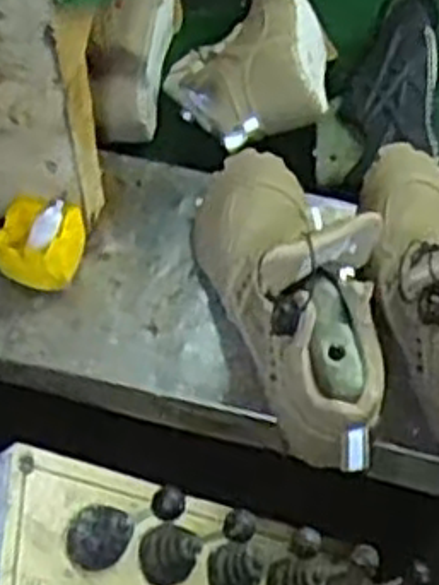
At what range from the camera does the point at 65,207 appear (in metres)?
0.852

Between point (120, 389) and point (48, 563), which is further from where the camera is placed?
point (120, 389)

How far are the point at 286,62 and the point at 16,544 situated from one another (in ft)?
1.617

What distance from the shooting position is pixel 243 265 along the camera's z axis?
0.837m

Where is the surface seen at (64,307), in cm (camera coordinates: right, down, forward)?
(-12.9, 1.1, 88.5)

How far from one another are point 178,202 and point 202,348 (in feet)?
0.536

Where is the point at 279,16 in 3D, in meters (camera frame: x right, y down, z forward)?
(0.059, -0.274, 1.010)

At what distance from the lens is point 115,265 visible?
0.904 m

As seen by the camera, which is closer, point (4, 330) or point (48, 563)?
point (48, 563)

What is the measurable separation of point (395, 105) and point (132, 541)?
1.595 ft

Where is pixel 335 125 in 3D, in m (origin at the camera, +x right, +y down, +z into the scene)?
(0.112, -0.160, 0.986)

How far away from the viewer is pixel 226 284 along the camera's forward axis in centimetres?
87.1

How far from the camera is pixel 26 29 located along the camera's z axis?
71.7 centimetres

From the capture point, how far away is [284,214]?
87.7 centimetres

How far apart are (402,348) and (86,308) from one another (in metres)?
0.265

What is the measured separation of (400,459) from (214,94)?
15.25 inches

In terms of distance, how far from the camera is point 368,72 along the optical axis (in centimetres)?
98.8

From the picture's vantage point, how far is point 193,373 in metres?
0.849

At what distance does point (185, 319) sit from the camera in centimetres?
87.5

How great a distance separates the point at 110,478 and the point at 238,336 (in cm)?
18.4

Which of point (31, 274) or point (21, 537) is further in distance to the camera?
point (31, 274)
